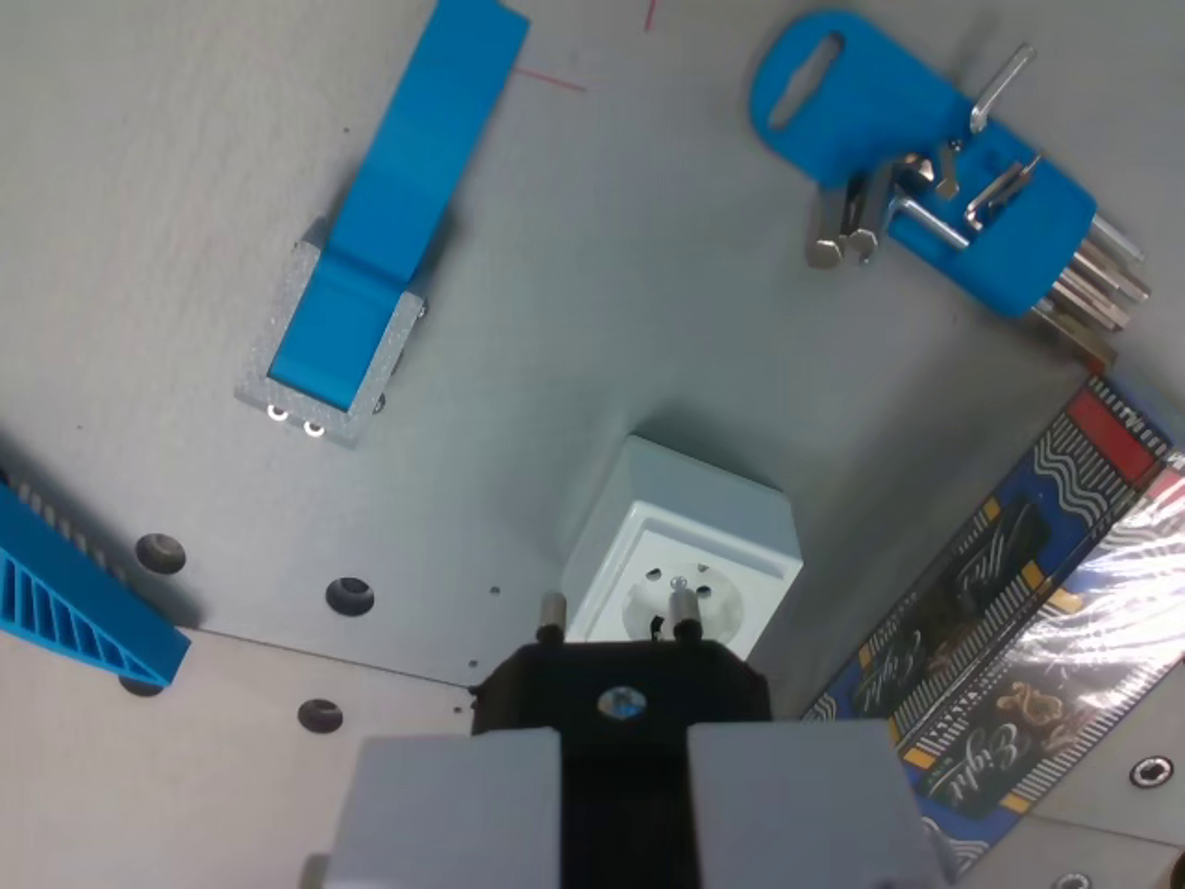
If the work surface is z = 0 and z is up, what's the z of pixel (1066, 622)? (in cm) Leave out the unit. 6.0
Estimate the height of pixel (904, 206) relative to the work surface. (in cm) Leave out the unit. 2.3
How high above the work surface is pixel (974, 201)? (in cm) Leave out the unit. 1.9
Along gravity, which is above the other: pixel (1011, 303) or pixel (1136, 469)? pixel (1136, 469)
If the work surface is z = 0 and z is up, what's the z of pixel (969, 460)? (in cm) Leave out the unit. 0.0
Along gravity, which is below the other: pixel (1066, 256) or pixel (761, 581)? pixel (1066, 256)
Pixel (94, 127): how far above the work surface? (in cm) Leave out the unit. 0.0
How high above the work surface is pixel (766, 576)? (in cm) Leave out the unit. 4.9
